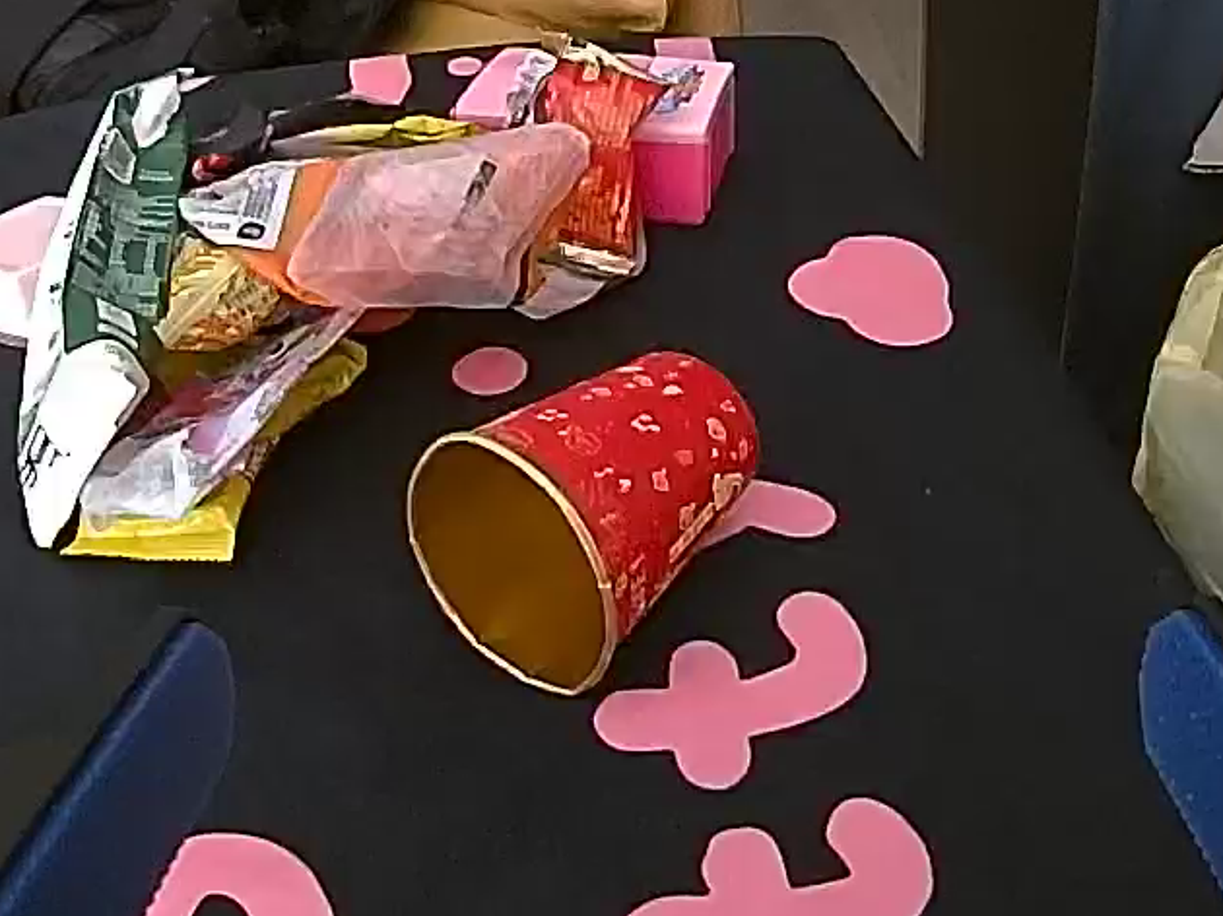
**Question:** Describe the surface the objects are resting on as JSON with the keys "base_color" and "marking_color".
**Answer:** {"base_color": "black", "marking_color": "pink"}

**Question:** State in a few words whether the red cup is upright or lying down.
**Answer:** Lying on its side

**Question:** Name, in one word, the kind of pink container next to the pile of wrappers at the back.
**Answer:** Box

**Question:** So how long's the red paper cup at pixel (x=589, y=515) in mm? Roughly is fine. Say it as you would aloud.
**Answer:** one hundred millimetres

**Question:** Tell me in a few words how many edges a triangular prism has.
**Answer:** Nine edges

